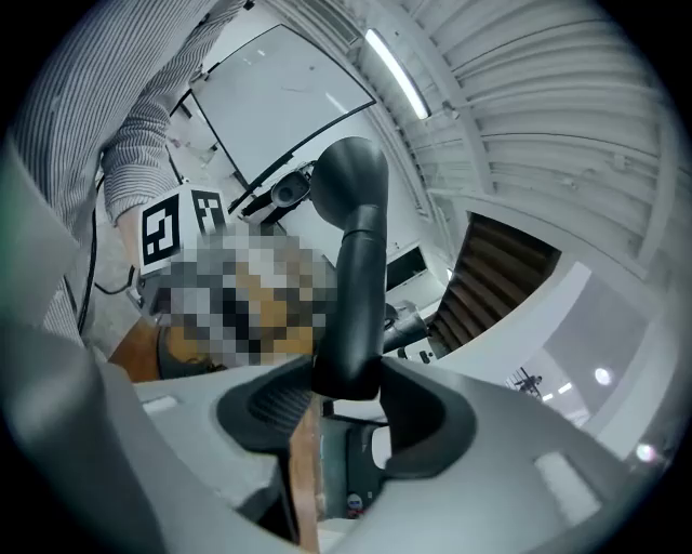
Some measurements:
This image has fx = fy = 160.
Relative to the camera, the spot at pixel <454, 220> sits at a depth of 98 in.
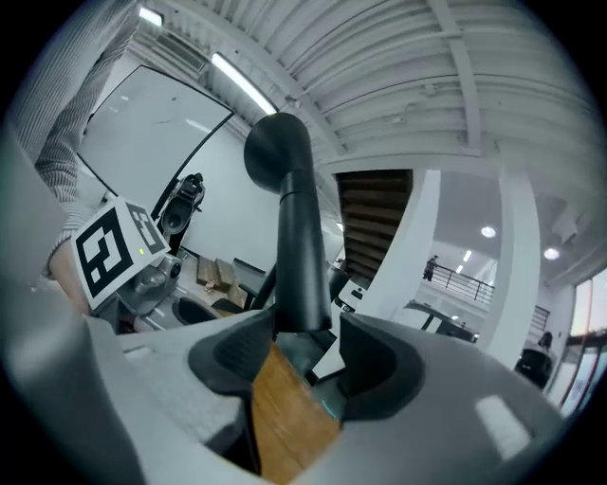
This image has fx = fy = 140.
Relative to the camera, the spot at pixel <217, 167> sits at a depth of 98 in.
